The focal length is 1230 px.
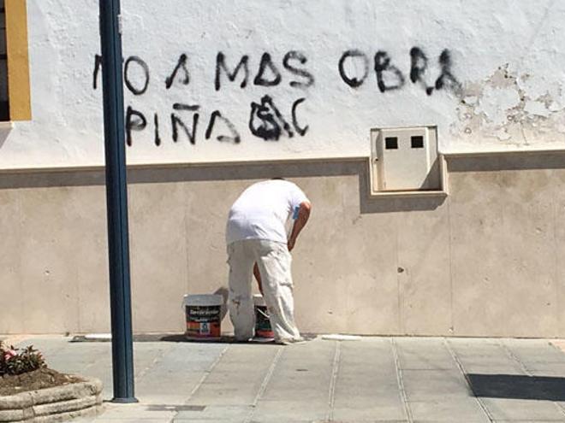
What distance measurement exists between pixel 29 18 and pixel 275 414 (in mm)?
6344

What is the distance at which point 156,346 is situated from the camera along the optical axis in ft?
39.7

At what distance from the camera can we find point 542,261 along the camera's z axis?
12.7 meters

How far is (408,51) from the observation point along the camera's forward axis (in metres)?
13.0

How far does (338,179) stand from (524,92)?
84.9 inches

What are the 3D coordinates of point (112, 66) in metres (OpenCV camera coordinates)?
(-1.26, -1.08, 9.16)

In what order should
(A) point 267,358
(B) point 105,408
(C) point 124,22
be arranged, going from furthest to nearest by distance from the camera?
(C) point 124,22
(A) point 267,358
(B) point 105,408

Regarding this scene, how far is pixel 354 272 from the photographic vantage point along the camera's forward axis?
42.3ft

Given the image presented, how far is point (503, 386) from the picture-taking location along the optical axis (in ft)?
32.4

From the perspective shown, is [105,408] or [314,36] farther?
[314,36]

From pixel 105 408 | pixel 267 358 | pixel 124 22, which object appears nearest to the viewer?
pixel 105 408

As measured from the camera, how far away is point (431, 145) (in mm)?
12962

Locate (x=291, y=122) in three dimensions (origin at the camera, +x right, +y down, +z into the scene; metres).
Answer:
(0.10, -0.95, 13.11)

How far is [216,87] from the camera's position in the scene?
13197mm

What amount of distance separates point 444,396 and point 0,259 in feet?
18.8

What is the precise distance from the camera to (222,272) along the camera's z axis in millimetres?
13047

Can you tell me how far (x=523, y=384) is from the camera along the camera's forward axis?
394 inches

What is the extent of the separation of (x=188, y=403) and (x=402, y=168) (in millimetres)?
4724

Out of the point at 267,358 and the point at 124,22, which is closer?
the point at 267,358

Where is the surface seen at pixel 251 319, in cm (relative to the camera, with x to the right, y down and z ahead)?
(-31, 108, 1235)

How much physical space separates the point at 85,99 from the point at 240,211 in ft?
7.95

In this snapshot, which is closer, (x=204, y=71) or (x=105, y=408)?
(x=105, y=408)

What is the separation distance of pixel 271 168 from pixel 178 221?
1137mm
